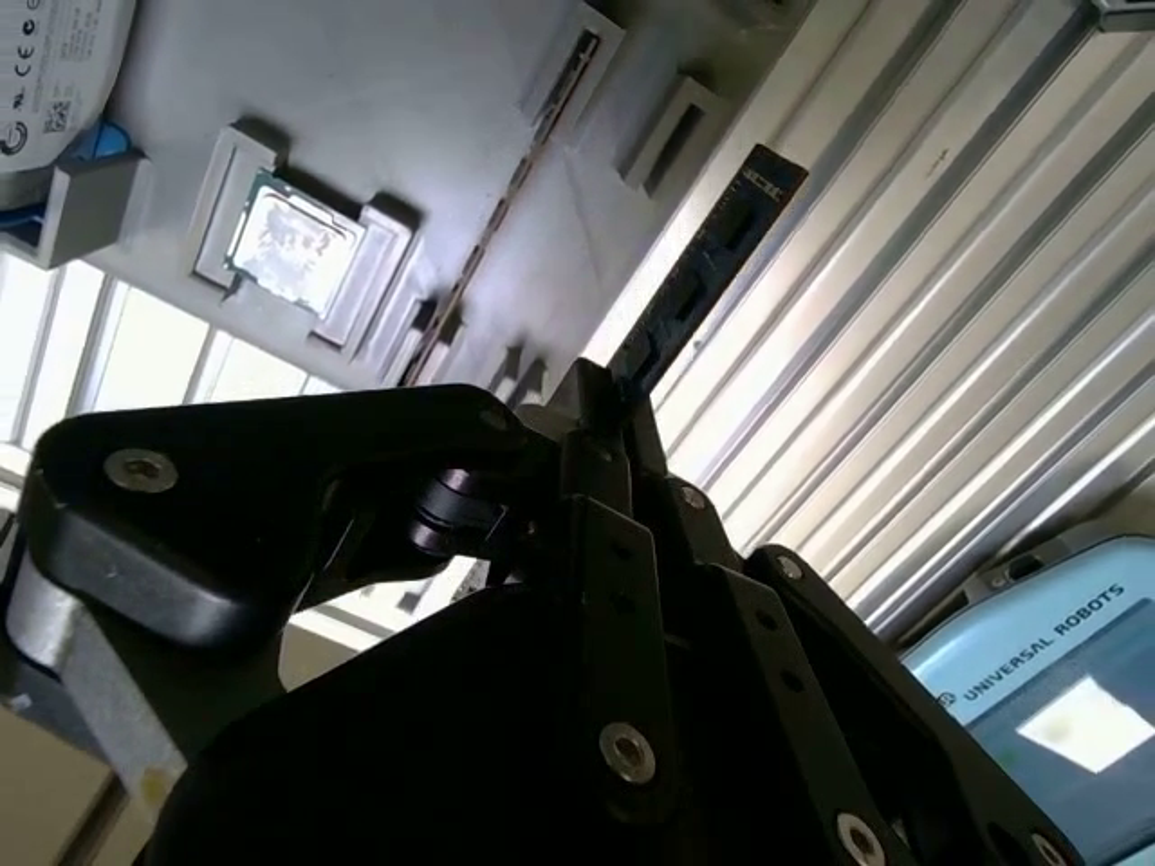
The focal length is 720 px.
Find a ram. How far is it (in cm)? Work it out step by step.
Pixel: (715, 269)
Opposite edges: (615, 397), (782, 159)
Size in the image = √((782 − 615)² + (397 − 159)²) = 291 px
Actual size ≈ 5.4 cm
Depth = focal length × actual size ÷ size in the image = 720 × 5.4 ÷ 291 = 13.4 cm
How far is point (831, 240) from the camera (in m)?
0.25
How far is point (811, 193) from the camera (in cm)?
24.5
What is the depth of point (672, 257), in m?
0.25
